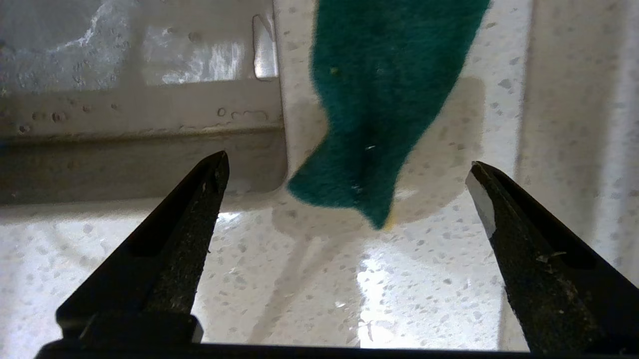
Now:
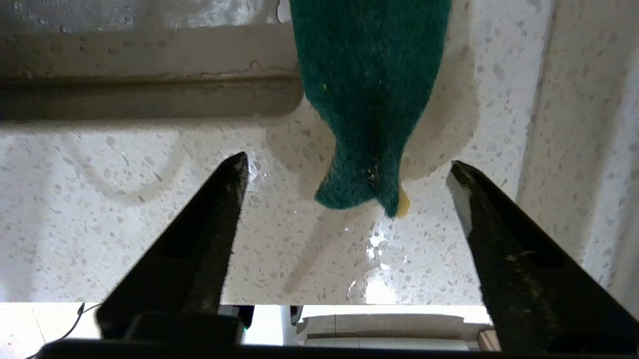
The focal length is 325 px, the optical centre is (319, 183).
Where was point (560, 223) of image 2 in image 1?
hidden
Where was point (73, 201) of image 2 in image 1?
[45, 291]
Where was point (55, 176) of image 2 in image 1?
[27, 266]
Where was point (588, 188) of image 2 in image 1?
hidden
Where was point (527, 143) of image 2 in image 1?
hidden
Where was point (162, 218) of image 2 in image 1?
hidden
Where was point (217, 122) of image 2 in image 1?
hidden
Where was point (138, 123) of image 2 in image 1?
[116, 209]
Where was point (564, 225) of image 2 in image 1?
hidden
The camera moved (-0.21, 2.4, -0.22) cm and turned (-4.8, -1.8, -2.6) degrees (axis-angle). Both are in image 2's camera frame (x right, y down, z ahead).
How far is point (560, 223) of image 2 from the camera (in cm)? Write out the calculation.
In image 1: hidden, so can't triangulate
Depth by eye ≈ 12.9 cm
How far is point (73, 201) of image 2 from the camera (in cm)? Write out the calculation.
In image 1: (45, 291)
Lens distortion: small
Corrected for the turn = (45, 291) rotated by (4.8, 1.8, 2.6) degrees = (64, 248)
Disparity in y = 248 − 201 = 47 px
Pixels from centre = 248 − 183 = 65 px
Depth = (focal length × move down − pixels from centre × move ahead) / disparity = (325 × 2.4 − 65 × (-0.22)) / 47 = (780 − (-14.3)) / 47 = 794.3 / 47 = 16.9 cm
